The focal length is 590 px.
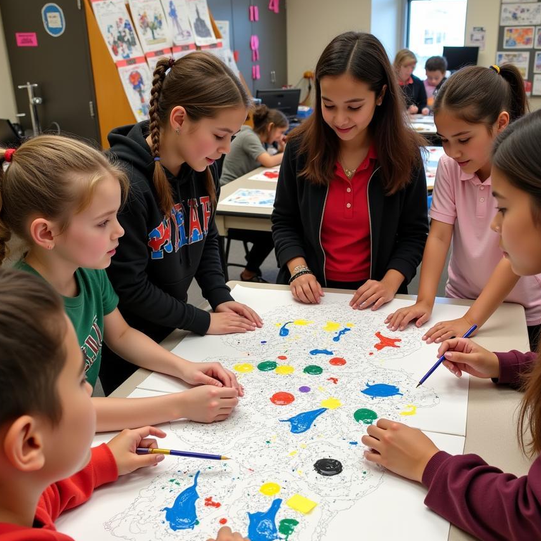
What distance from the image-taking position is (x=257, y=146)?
3.49 meters

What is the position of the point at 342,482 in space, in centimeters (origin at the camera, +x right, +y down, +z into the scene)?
(11, 32, 89)

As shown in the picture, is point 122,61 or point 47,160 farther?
point 122,61

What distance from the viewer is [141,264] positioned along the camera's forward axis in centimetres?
141

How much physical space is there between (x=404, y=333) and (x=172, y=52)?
3844 millimetres

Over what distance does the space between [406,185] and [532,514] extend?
3.67 feet

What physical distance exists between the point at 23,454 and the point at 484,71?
142 centimetres

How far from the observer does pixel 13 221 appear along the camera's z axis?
1118 mm

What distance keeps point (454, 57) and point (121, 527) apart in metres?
6.49

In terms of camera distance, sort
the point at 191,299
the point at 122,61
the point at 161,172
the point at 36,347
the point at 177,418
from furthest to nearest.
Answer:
the point at 122,61 > the point at 191,299 > the point at 161,172 > the point at 177,418 > the point at 36,347

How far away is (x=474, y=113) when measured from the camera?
1.51 m

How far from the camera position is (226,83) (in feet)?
4.65

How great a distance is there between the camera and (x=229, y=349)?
1.34 metres

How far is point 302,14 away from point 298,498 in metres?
7.04

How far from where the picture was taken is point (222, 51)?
533cm

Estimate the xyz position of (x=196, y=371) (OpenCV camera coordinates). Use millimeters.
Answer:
(-144, 200, 1166)

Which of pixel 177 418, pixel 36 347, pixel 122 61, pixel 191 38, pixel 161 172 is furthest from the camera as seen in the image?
pixel 191 38

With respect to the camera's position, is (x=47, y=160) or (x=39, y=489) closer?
(x=39, y=489)

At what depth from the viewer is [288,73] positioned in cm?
723

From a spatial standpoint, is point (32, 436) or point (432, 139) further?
point (432, 139)

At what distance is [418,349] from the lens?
51.4 inches

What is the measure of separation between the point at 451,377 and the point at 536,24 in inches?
242

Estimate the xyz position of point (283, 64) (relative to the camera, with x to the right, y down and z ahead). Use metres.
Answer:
(0.15, -2.41, 7.03)
